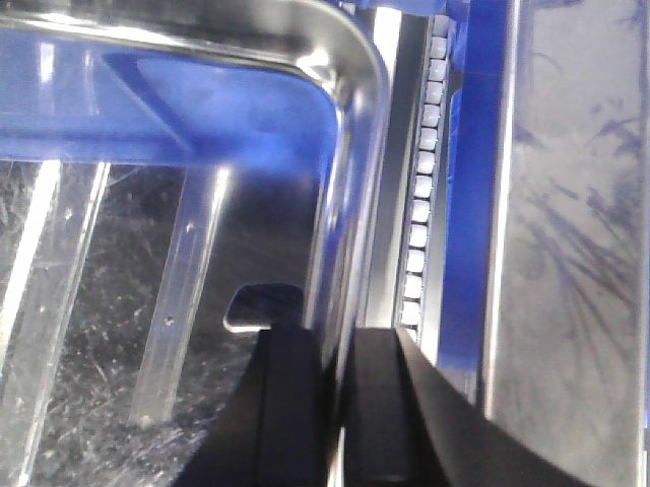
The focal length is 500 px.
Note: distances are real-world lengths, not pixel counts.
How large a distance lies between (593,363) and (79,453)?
0.642ft

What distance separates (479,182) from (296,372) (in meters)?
0.074

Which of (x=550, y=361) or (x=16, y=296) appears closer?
(x=550, y=361)

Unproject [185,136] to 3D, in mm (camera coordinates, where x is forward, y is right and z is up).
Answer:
(208, -58, 37)

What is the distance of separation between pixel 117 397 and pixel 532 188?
0.183 metres

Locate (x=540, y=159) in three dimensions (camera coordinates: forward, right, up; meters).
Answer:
(0.129, 0.055, 0.017)

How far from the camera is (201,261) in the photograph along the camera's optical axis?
0.719 ft

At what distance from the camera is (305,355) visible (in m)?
0.101

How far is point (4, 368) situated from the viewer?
0.205m

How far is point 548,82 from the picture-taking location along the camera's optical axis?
0.436ft

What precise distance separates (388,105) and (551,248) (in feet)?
0.204

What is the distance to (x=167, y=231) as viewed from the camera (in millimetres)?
221

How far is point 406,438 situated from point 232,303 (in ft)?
0.488

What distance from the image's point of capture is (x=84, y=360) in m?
0.214

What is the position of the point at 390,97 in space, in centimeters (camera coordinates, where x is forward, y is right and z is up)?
(15.1, 2.0, 3.9)

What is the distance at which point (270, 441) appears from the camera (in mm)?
78

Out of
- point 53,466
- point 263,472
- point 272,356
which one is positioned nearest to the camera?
point 263,472

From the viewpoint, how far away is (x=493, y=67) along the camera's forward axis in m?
0.141

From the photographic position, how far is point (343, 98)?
0.545 feet

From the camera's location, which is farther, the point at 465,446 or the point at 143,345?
the point at 143,345

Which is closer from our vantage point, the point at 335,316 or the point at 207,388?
the point at 335,316

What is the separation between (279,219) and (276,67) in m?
0.068

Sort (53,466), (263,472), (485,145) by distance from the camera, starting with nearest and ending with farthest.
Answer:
1. (263,472)
2. (485,145)
3. (53,466)
